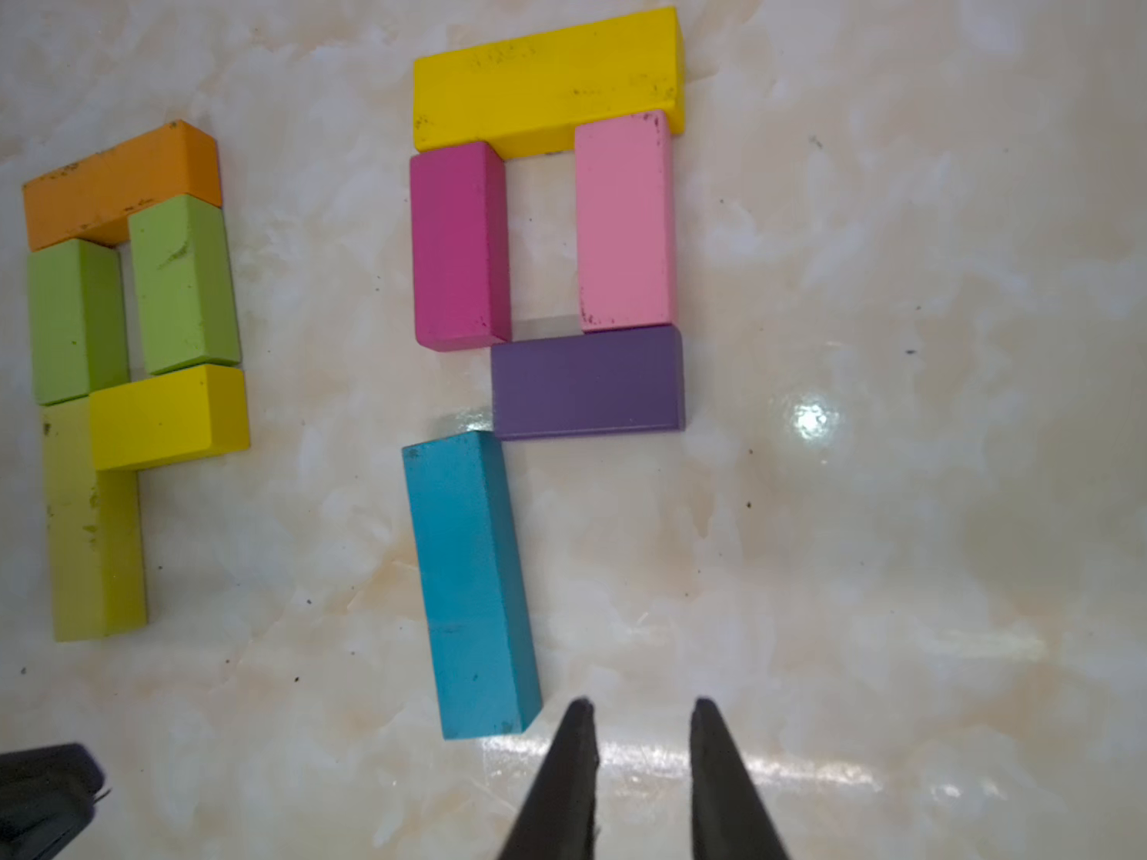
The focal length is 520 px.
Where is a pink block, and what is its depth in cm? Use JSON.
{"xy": [623, 148], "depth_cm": 16.3}
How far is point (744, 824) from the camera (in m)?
0.066
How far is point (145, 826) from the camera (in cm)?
21.2
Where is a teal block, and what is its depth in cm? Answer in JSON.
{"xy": [485, 668], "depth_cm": 16.8}
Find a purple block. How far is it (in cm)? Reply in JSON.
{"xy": [598, 382], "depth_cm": 16.3}
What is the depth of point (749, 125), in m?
0.171
